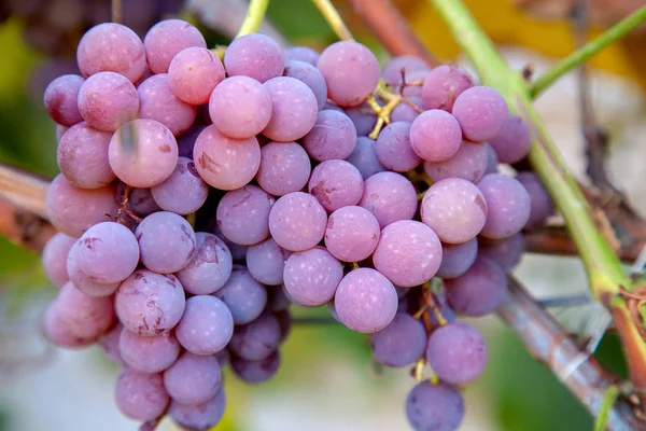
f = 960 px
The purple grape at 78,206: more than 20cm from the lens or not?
yes
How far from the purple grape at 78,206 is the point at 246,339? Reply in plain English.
Measured point to point, the point at 246,339 and the purple grape at 78,206 are 6.2cm apart.
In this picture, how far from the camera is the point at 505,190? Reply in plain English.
The distance between the lens and the point at 505,190 is 27.5cm.
